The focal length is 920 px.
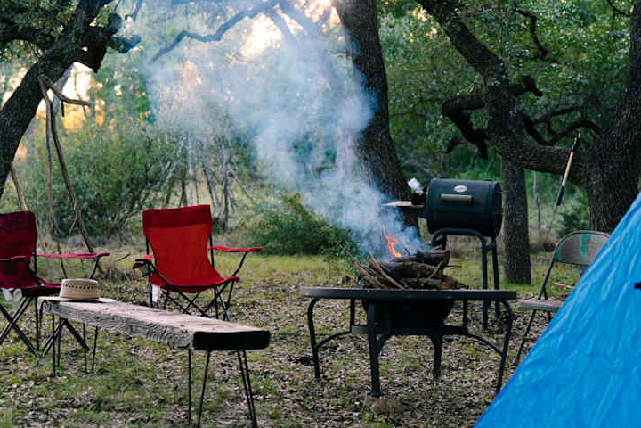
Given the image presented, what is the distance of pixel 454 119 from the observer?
402 inches

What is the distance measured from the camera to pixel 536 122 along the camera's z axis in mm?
10598

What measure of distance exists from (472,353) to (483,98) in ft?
10.1

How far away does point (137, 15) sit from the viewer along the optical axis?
9775 mm

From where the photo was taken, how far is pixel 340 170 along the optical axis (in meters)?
10.4

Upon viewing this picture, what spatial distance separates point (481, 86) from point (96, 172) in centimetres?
573

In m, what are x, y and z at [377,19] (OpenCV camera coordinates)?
(0.62, -2.13, 10.00)

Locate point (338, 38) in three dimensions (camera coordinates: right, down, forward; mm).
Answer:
(316, -2959, 15525)

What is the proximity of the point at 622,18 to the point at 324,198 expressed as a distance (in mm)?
4639

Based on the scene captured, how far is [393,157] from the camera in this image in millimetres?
9646

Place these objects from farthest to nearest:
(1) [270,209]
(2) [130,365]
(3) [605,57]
(1) [270,209], (3) [605,57], (2) [130,365]

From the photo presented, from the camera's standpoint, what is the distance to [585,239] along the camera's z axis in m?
5.53

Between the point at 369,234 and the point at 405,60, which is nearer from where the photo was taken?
the point at 369,234

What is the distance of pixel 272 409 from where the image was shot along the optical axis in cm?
455

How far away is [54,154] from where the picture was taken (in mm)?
14068

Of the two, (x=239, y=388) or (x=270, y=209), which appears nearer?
(x=239, y=388)

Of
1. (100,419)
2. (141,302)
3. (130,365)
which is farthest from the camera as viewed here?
(141,302)

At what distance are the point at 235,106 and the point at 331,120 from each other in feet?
21.8

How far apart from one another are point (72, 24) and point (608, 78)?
22.5ft

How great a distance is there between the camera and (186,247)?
255 inches

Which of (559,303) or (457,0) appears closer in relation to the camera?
(559,303)

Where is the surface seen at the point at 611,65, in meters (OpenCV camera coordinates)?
(3.74, -1.91, 11.54)

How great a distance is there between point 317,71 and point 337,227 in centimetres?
280
